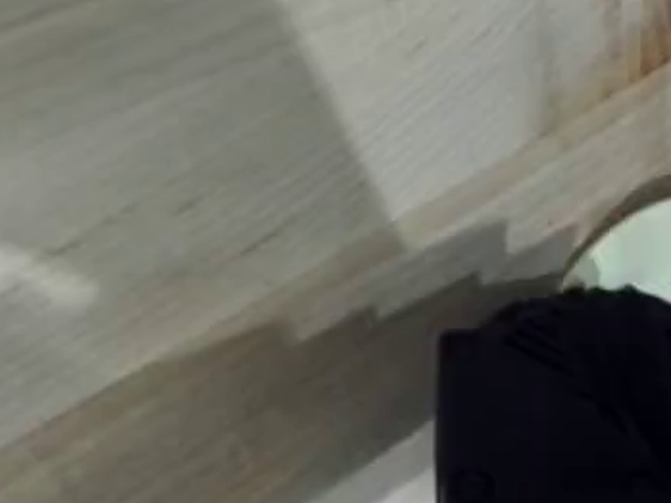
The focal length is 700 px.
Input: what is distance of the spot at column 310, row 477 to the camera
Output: That's 17.2 centimeters.
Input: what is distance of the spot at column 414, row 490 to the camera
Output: That's 19.7 centimeters.
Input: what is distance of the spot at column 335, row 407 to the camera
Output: That's 16.8 centimeters.
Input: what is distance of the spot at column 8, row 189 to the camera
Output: That's 11.3 centimeters.
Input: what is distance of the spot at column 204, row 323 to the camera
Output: That's 14.1 centimeters.
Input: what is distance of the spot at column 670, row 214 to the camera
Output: That's 20.6 centimeters.
